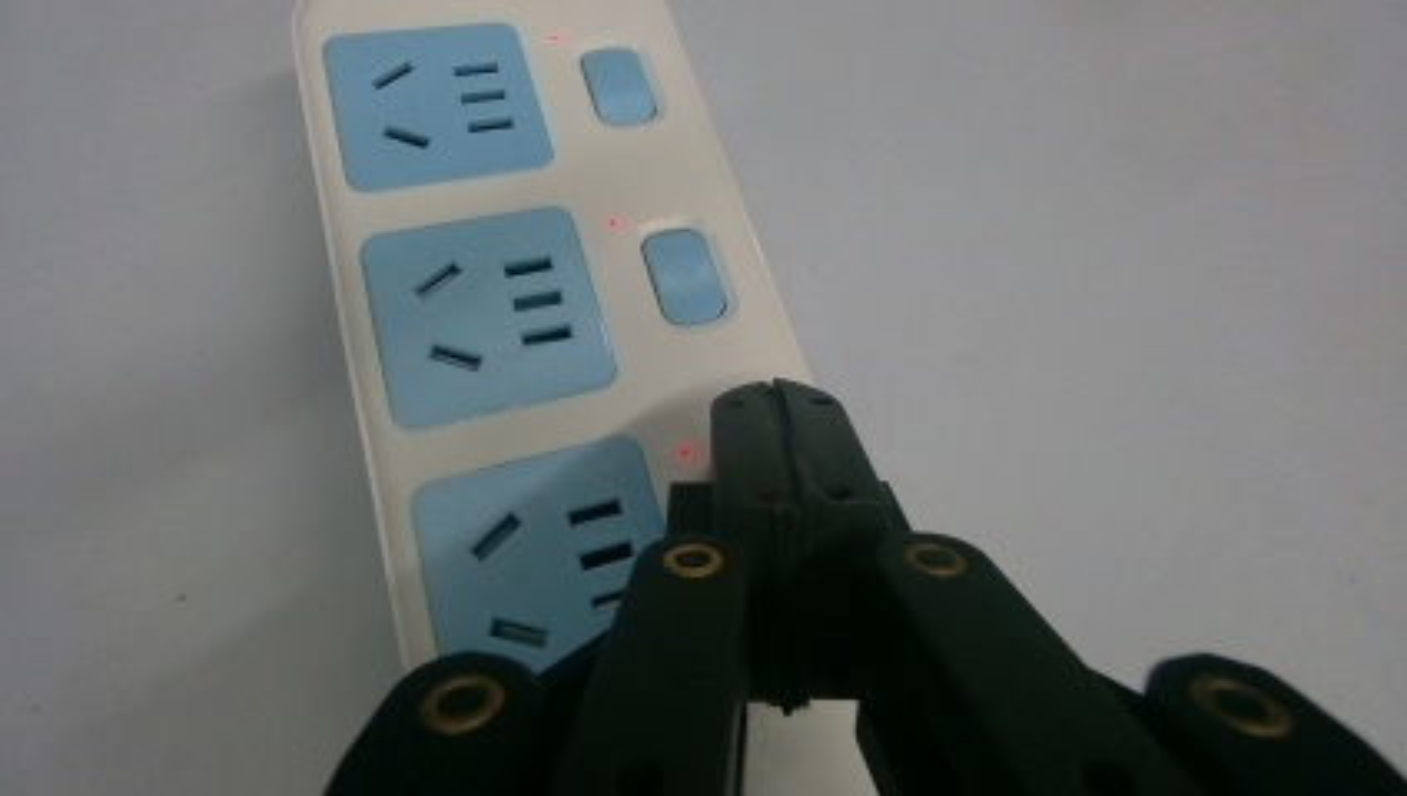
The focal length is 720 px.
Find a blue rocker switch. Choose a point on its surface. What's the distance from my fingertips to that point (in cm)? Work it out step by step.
Where the fingertips would meet: at (765, 446), depth ≈ 11.4 cm
Blue rocker switch: at (618, 84), depth ≈ 13.4 cm
Forward = object depth - fingertip depth = 13.4 - 11.4 = 2.0 cm
Right of the fingertips ≈ -2.5 cm
Down from the fingertips ≈ -6.6 cm
Total distance = √(forward² + right² + down²) = √(2.0² + (-2.5)² + (-6.6)²) = 7.3 cm
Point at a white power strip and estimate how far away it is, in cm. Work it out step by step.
Location: (559, 306)
Edge pixels: (345, 349), (763, 271)
Apparent size = √((763 - 345)² + (349 - 271)²) = 425 px
True size ≈ 6.8 cm
Depth = focal length × true size / apparent size = 720 × 6.8 / 425 = 11.5 cm
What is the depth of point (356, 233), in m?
0.11
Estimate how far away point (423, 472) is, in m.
0.10
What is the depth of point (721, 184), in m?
0.13
